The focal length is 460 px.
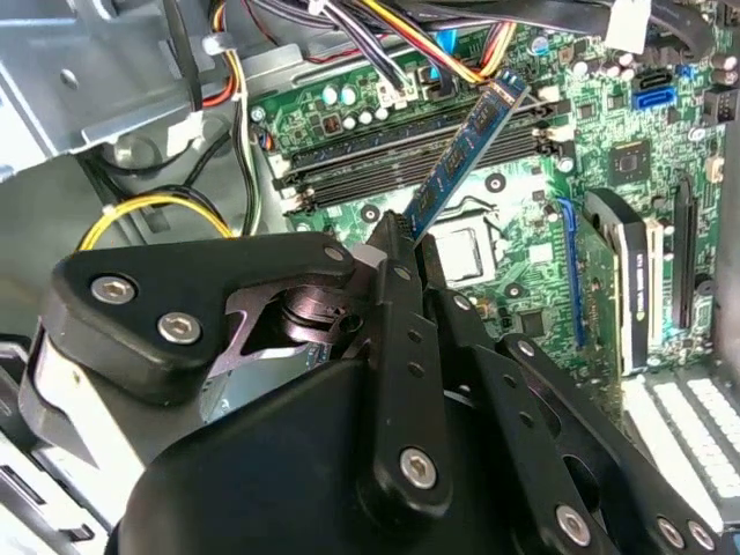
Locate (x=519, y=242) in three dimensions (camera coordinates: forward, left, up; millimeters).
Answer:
(279, -92, 19)

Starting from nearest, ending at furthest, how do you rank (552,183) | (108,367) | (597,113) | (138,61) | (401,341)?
(108,367) < (401,341) < (138,61) < (597,113) < (552,183)

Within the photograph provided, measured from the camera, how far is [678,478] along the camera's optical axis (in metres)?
0.25

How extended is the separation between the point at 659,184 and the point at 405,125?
0.15m

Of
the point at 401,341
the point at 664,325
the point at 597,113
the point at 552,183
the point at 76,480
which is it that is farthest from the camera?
the point at 664,325

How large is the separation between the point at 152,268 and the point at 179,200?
16.6 cm

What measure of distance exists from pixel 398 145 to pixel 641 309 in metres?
0.15

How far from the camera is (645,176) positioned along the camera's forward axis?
0.25 meters

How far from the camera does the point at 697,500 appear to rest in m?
0.24

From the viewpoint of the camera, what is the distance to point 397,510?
0.06 meters

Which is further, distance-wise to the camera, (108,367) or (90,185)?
(90,185)

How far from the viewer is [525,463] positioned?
0.249 ft

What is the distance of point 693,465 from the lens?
0.26m

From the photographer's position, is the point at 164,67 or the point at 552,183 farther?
the point at 552,183

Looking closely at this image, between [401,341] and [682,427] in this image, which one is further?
[682,427]

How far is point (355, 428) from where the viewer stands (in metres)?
0.07

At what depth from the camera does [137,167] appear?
0.29 meters

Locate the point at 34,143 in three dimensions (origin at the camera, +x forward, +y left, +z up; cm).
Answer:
(12.0, 8.8, 3.4)

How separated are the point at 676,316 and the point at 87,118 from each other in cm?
32.5

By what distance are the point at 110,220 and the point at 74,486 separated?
0.12 metres

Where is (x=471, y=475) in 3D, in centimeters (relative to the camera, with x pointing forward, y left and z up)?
(7.7, -1.7, -3.4)

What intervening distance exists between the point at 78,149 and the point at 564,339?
0.29 meters

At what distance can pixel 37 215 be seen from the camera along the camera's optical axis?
0.26 m
